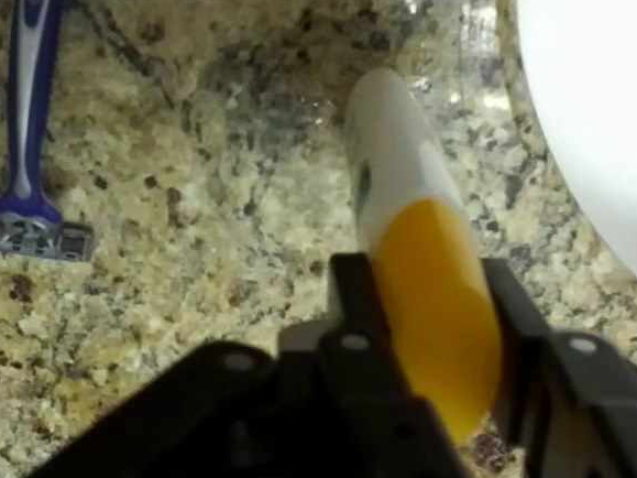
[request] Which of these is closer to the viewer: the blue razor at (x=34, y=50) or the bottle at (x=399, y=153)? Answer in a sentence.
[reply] The bottle is nearer the lens.
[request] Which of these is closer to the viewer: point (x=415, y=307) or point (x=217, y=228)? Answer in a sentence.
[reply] Point (x=415, y=307) is nearer the lens.
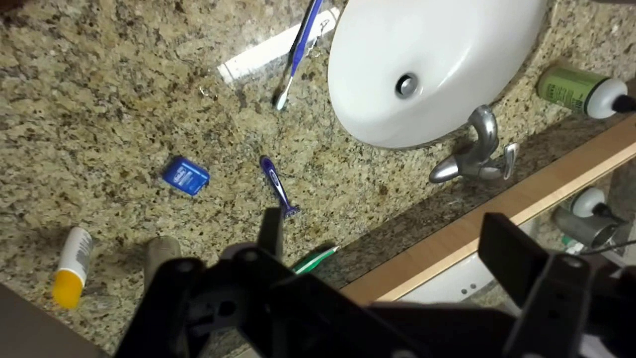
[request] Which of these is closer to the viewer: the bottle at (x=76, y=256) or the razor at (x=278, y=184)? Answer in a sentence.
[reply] The bottle is nearer the lens.
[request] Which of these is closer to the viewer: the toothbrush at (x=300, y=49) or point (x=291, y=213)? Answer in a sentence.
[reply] The toothbrush at (x=300, y=49) is nearer the lens.
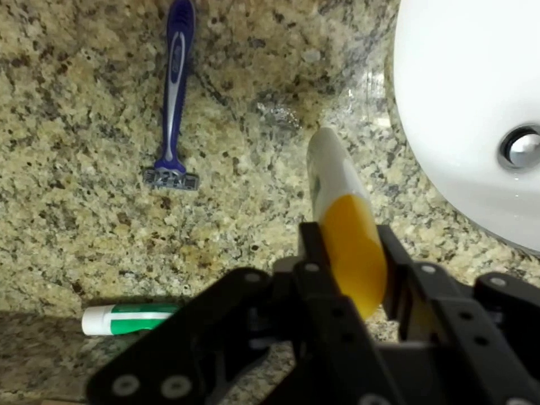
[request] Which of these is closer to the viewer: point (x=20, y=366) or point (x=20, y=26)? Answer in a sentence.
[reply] Point (x=20, y=26) is nearer the lens.
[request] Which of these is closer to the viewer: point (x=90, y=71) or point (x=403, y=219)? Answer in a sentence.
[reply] Point (x=90, y=71) is nearer the lens.
